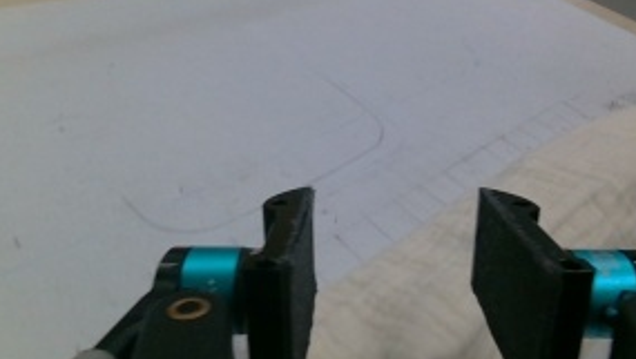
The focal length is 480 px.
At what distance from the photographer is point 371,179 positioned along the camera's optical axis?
242 mm

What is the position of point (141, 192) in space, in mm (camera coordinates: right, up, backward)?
(-77, -6, -217)

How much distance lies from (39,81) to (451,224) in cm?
22.7

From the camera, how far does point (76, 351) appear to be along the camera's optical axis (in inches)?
6.33

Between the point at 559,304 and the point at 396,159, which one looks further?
the point at 396,159

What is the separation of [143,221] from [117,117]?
75mm

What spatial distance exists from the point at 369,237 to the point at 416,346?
2.83 inches

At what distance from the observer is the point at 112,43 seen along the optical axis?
0.305 meters

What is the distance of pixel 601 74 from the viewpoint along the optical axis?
1.216 ft

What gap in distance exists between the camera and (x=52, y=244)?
0.627 ft

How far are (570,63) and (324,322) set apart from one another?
0.328 meters

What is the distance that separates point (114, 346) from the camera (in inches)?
2.70

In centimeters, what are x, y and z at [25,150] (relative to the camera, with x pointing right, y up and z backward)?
(-13.3, 1.3, -22.8)

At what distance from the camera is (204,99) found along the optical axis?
275mm

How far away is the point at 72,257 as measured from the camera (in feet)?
0.615

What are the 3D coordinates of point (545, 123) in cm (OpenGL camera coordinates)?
(14.7, 3.6, -30.5)

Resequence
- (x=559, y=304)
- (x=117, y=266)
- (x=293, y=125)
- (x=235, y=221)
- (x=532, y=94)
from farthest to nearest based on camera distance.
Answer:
1. (x=532, y=94)
2. (x=293, y=125)
3. (x=235, y=221)
4. (x=117, y=266)
5. (x=559, y=304)

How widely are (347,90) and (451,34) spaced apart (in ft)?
0.446

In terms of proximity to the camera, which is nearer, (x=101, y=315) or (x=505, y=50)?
(x=101, y=315)

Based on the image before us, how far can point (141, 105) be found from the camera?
0.863ft

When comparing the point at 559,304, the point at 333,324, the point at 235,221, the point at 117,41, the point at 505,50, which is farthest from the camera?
the point at 505,50

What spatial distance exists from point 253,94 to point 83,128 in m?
0.090

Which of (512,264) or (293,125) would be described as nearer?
(512,264)
